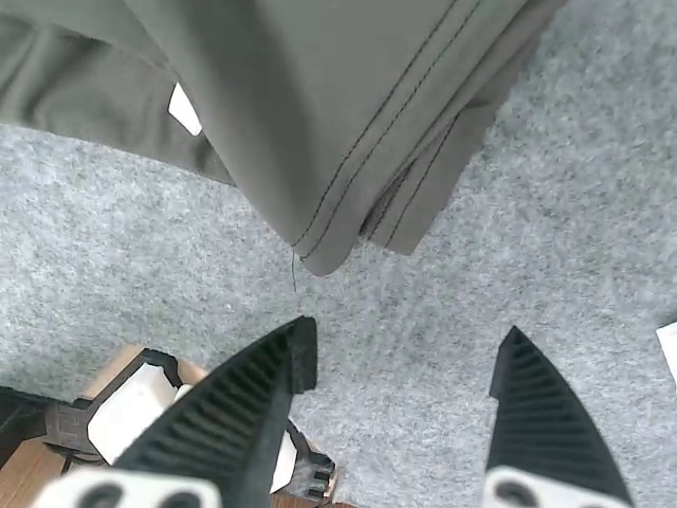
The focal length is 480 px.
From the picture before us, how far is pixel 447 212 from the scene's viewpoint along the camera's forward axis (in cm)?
18.9

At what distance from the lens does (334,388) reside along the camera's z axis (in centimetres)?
23.9

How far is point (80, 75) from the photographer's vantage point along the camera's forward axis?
6.83 inches

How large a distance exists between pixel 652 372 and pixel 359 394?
0.14 m

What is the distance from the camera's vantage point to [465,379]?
0.754 ft

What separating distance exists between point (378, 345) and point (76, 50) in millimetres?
169

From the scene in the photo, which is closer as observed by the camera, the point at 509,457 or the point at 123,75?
the point at 509,457

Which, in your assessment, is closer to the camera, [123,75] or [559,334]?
[123,75]

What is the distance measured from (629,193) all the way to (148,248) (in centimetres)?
19.6

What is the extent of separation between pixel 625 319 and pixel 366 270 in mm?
114

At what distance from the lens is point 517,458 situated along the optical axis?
3.26 inches

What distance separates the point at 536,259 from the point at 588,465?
0.416ft

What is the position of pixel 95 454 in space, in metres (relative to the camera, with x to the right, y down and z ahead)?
(-0.149, 0.118, 0.282)

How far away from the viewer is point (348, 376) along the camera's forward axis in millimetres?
235

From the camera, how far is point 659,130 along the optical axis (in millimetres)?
167

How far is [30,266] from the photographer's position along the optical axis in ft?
0.72

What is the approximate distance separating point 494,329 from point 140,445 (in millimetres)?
167

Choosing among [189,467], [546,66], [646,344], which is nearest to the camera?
[189,467]

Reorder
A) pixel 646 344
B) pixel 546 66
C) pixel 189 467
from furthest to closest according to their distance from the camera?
pixel 646 344 → pixel 546 66 → pixel 189 467

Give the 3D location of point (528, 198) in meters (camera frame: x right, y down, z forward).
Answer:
(0.069, -0.022, 0.183)

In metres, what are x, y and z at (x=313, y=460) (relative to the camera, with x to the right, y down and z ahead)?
(-0.019, 0.115, 0.268)

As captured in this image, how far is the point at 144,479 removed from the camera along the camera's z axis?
0.07 m

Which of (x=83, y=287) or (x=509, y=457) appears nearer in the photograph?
(x=509, y=457)
